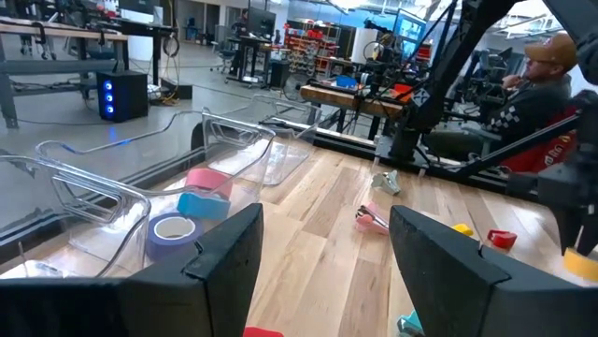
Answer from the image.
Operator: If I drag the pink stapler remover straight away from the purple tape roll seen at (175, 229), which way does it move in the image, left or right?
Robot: right
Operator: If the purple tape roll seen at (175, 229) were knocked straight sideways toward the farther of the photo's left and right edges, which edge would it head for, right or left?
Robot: right
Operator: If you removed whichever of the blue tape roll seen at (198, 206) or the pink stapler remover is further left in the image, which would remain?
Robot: the pink stapler remover
